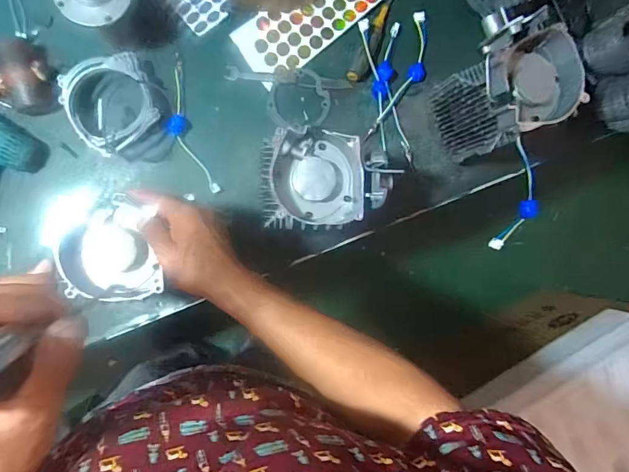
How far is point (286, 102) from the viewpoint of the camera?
0.685 metres

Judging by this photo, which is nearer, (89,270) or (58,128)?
(89,270)

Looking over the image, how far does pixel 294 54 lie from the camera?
679mm

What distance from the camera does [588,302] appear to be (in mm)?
1367

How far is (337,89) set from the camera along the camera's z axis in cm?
69.2

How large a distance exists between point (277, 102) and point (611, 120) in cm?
56.4

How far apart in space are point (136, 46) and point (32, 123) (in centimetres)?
19.3

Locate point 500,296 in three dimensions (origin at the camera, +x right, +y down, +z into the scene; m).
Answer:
(0.671, 0.219, 1.535)

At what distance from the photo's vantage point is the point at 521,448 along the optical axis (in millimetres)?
304

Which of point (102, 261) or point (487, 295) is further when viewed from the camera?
point (487, 295)

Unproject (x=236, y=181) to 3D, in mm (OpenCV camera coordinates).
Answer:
(-127, -87, 671)

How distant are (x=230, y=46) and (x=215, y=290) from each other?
1.435ft

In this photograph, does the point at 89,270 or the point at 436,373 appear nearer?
the point at 89,270

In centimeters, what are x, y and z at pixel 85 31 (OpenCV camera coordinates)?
(-35.0, -31.2, 63.6)

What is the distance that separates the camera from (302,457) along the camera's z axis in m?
0.244

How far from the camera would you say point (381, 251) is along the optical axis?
1462mm

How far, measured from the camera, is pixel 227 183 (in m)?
0.668

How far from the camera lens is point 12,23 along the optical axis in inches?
24.35

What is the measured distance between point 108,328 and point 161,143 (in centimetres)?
30.2

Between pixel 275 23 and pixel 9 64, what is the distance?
38.8 centimetres

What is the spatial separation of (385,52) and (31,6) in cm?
54.6

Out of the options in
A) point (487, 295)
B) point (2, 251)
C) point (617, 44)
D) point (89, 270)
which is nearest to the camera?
point (89, 270)

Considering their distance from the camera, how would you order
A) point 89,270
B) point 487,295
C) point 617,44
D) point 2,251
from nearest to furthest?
point 89,270 → point 2,251 → point 617,44 → point 487,295
